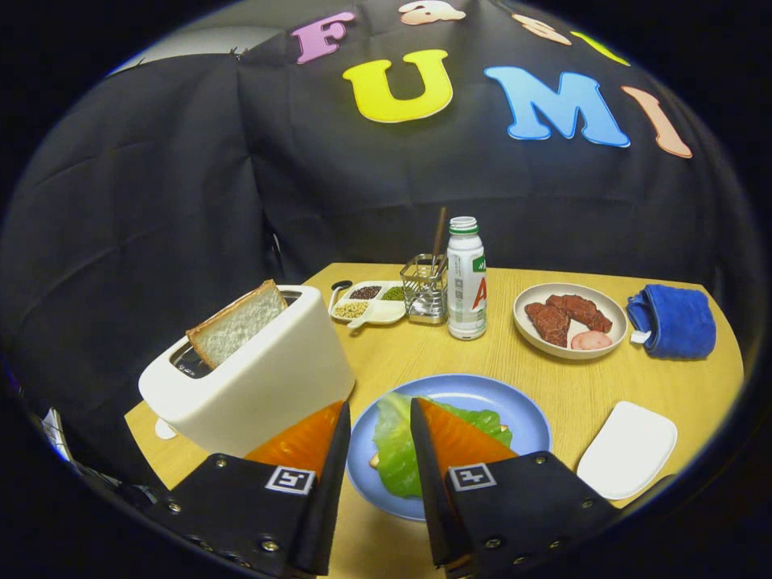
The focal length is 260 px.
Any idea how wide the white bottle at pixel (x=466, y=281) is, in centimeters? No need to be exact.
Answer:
6cm
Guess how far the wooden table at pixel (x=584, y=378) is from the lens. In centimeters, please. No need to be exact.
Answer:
25cm
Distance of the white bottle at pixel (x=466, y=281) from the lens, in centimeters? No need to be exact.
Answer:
35cm
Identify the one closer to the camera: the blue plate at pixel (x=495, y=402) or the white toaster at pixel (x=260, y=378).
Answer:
The white toaster
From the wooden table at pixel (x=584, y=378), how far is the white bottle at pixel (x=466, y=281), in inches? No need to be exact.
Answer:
9in
